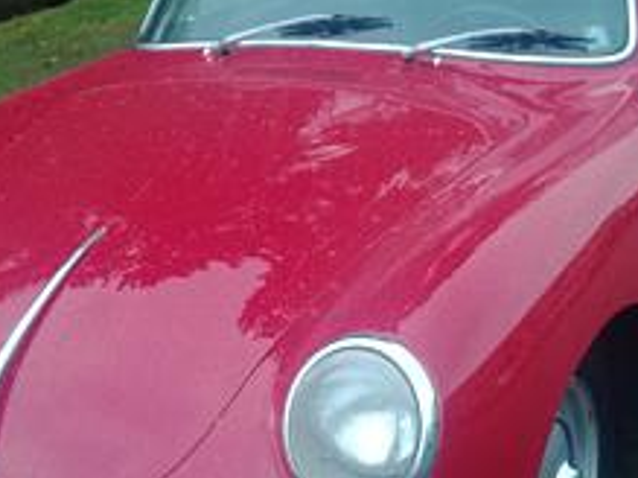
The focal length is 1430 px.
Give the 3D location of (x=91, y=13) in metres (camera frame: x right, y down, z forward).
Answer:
(-1.38, -1.37, 8.77)

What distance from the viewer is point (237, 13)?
12.6 ft

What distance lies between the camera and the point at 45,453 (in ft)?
7.74

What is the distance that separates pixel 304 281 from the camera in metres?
2.52

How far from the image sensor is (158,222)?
277cm

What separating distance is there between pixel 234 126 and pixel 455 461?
3.82 ft

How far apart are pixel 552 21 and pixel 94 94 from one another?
1.14 m

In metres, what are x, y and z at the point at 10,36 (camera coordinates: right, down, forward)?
(-1.76, -1.15, 8.24)

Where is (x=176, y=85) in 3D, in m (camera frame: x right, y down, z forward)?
(-0.35, -0.37, 3.51)

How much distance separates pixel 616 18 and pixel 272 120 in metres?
0.90

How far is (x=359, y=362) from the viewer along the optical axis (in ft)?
7.37

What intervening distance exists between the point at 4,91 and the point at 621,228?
183 inches

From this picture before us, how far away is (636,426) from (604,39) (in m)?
0.92

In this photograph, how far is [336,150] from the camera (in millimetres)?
3001

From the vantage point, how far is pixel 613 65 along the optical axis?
11.1 feet

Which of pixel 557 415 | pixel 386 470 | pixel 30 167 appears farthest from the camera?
pixel 30 167

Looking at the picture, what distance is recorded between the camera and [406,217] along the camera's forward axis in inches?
106

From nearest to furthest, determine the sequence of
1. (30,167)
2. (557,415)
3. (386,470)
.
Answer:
(386,470), (557,415), (30,167)

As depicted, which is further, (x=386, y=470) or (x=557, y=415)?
(x=557, y=415)

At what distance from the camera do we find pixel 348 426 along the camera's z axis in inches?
87.0

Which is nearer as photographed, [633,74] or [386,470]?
[386,470]

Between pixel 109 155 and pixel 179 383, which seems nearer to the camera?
pixel 179 383

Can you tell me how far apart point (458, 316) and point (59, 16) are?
679 cm
